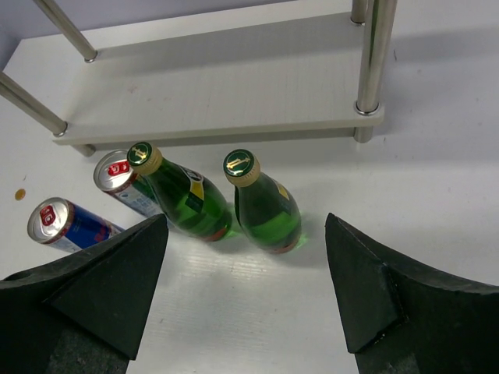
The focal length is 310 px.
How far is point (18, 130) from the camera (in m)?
0.612
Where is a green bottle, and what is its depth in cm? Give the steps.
Position in the image: (267, 213)
Edges: (238, 221), (279, 183)
Apparent size = sqrt((279 - 238)^2 + (221 - 183)^2) = 56 px
Physical size ≈ 5.6 cm
Distance from the camera = focal length * physical size / apparent size = 310 * 5.6 / 56 = 31.0 cm
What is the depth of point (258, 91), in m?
0.426
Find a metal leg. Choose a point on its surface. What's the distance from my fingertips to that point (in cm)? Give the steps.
Where the fingertips would meet: pixel (244, 223), depth ≈ 14.9 cm
Metal leg: pixel (380, 15), depth ≈ 26.1 cm
Forward = object depth - fingertip depth = 26.1 - 14.9 = 11.2 cm
Right of the fingertips ≈ 11.2 cm
Down from the fingertips ≈ -16.4 cm
Total distance = sqrt(forward^2 + right^2 + down^2) = sqrt(11.2^2 + 11.2^2 + (-16.4)^2) = 22.8 cm
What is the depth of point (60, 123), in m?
0.470
